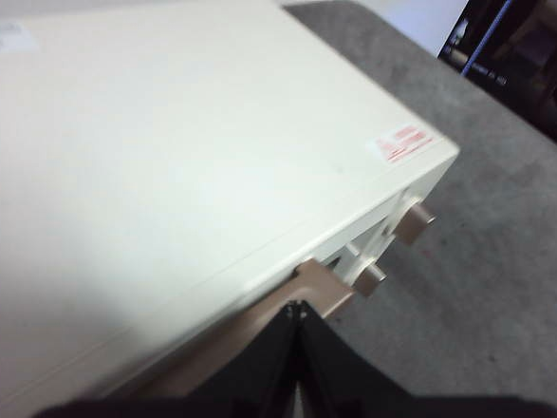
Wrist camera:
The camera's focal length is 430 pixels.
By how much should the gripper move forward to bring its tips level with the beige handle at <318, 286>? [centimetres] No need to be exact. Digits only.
7
